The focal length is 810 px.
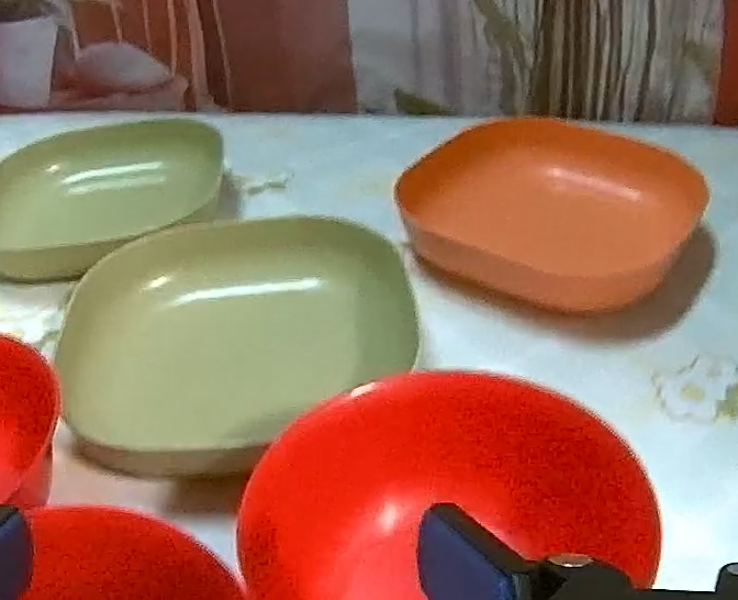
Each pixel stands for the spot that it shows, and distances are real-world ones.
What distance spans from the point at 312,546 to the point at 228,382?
0.103 meters

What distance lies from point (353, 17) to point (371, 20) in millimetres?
14

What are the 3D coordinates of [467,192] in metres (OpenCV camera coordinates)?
(0.052, -0.056, 0.431)

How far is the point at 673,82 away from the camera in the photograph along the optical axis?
0.552m

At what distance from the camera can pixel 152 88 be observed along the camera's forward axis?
2.174 feet

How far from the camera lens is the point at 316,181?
0.470 m

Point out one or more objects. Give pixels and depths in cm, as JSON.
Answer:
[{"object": "green plates", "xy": [98, 195], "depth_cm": 46.3}, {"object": "orange plate", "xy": [554, 211], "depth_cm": 41.8}]

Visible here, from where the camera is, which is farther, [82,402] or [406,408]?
[82,402]

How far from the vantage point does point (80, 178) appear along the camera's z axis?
47.6cm

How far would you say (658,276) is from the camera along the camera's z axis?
34.2 cm

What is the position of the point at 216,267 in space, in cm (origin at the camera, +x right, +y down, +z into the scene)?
(-7.0, -1.5, 37.5)

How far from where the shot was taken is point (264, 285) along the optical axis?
37.2 centimetres

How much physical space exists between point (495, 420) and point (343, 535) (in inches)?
2.36

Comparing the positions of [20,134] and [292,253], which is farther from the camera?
[20,134]

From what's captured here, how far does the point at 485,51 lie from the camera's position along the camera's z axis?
586 mm

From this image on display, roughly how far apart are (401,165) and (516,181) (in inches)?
3.02

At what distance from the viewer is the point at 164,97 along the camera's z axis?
0.666m

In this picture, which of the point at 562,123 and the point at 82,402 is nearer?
the point at 82,402
